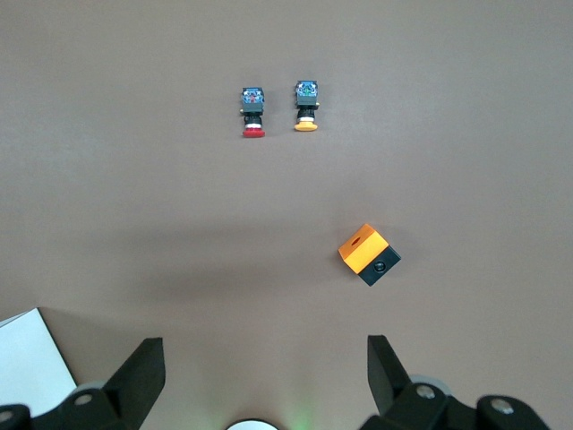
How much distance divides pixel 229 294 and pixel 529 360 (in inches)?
23.60

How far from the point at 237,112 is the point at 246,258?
0.865 feet

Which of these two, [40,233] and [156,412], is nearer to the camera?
[40,233]

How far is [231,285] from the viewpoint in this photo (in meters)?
0.656

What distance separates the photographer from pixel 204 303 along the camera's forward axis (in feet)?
2.173

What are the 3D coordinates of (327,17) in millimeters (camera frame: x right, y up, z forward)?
(65, 334, 578)

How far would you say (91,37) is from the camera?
1.932 ft

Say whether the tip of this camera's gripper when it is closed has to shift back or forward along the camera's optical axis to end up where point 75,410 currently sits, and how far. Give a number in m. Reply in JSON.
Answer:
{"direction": "back", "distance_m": 0.065}

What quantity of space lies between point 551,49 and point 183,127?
2.107ft

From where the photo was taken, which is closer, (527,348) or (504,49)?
(504,49)

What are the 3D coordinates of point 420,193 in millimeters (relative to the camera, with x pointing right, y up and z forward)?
(237, 41, 624)

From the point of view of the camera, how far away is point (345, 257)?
577mm

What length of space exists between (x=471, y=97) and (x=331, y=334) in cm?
50.0

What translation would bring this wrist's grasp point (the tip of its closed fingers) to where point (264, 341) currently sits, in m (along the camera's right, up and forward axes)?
(-0.036, -0.184, 0.510)

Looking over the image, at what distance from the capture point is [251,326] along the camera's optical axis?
66.9cm

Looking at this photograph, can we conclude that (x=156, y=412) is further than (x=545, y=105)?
Yes

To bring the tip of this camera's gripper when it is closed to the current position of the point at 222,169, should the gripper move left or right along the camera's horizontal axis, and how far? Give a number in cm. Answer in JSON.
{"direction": "left", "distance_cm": 10.8}

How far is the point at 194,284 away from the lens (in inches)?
25.85

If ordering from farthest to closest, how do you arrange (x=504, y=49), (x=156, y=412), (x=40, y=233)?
(x=156, y=412) → (x=40, y=233) → (x=504, y=49)

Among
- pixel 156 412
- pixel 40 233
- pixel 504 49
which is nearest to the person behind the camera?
pixel 504 49

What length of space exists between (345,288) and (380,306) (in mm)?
77

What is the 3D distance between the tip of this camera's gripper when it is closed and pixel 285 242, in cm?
47.8

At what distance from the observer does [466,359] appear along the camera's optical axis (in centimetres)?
67.4

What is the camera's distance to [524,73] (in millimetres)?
589

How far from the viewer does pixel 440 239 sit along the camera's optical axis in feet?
2.088

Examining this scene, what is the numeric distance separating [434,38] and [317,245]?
0.409 metres

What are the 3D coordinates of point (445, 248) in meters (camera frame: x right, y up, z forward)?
(0.290, -0.060, 0.639)
